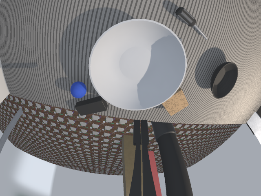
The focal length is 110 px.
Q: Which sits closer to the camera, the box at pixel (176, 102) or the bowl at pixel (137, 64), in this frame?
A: The bowl is nearer.
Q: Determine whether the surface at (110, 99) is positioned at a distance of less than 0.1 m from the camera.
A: no
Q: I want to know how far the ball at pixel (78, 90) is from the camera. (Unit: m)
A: I'd estimate 0.210 m.
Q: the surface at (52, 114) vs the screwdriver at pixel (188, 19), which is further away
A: The surface at (52, 114) sits farther back.
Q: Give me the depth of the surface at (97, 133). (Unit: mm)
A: 1517 mm from the camera.
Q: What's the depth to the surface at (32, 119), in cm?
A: The surface at (32, 119) sits about 129.0 cm away.
